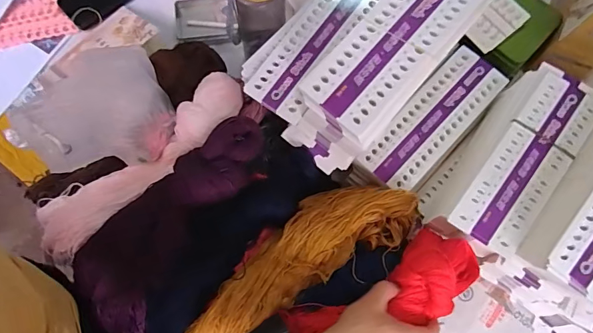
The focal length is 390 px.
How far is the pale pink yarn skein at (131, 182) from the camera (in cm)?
55.3
